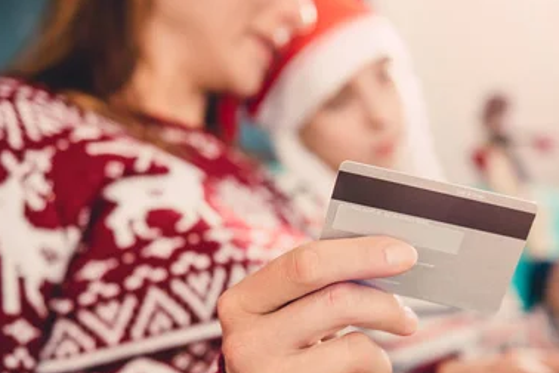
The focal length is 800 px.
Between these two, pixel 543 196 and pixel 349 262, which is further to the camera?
pixel 543 196

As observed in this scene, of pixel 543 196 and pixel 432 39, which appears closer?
pixel 543 196

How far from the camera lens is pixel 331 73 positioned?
1.07 m

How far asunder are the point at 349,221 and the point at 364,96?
75 cm

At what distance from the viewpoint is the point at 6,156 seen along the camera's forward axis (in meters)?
0.61

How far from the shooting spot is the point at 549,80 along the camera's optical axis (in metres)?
2.99

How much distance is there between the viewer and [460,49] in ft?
9.40

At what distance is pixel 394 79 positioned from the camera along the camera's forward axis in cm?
115

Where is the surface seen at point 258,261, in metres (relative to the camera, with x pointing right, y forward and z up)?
(-0.02, 0.63, -0.06)

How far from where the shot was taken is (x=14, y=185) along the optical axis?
600 mm

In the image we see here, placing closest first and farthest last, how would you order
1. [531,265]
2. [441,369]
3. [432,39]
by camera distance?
[441,369], [531,265], [432,39]

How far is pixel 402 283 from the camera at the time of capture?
38 cm

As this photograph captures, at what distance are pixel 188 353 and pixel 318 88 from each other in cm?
55

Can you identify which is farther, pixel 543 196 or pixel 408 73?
pixel 543 196

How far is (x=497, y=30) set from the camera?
9.61 feet

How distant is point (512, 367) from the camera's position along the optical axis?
2.45ft

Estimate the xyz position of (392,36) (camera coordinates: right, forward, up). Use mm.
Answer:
(170, 1196, 225)

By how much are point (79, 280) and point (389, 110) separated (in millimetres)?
590

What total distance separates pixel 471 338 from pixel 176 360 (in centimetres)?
50

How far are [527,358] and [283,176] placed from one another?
1.53ft

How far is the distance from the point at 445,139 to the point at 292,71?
6.00 ft

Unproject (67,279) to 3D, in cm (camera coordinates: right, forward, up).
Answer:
(-16, 62, -7)

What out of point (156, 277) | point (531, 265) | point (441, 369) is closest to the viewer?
point (156, 277)
